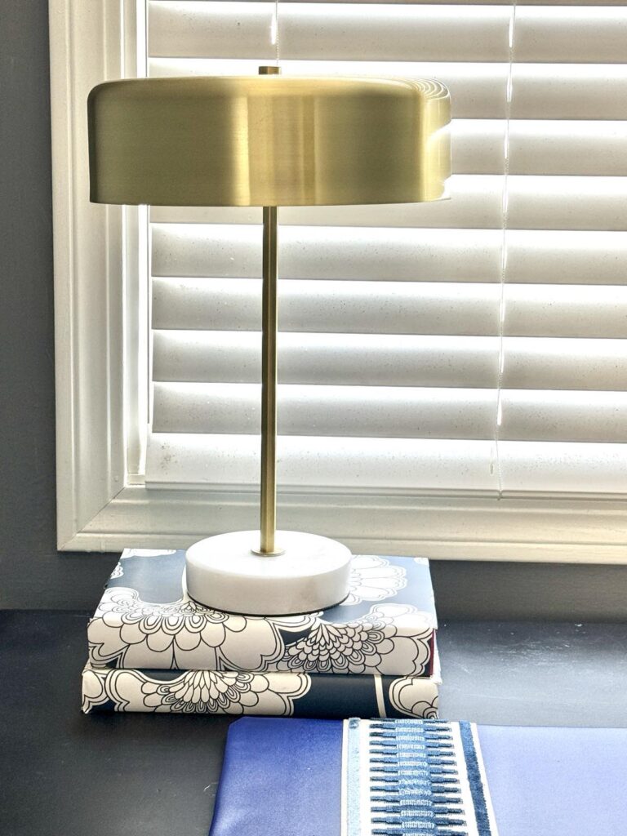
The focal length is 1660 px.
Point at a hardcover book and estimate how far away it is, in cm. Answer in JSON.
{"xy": [258, 692], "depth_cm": 130.9}
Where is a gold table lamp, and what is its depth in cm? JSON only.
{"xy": [268, 171], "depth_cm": 117.6}
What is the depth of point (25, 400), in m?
1.526
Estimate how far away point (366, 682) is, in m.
1.308
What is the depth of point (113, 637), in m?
1.313
